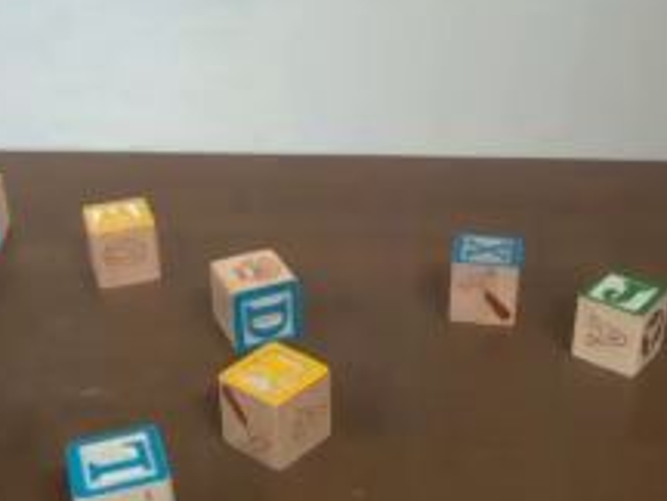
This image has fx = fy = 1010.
Q1. Give a pixel on a blue-topped cube, and its distance along the optical axis in cm.
A1. (121, 493), 32.0 centimetres

